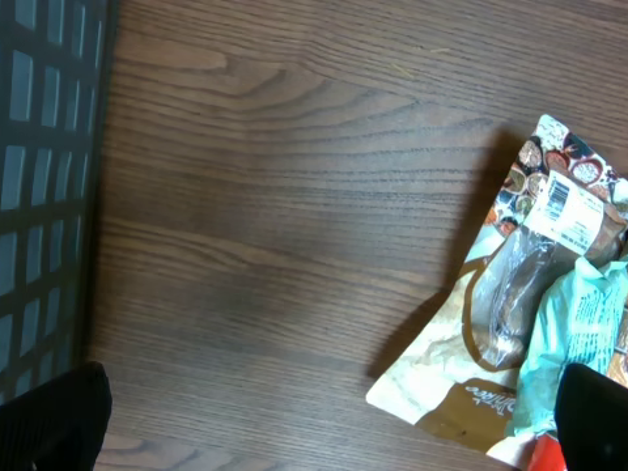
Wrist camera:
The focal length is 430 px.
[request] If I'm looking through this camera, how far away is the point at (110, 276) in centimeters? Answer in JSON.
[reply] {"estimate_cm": 30.6}
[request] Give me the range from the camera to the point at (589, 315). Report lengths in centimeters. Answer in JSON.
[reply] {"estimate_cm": 25.8}
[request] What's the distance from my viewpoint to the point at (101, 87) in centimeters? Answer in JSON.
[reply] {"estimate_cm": 27.7}
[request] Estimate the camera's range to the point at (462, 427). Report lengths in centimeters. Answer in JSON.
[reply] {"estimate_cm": 29.9}
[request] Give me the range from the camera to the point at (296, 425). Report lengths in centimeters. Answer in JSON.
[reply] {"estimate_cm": 32.2}
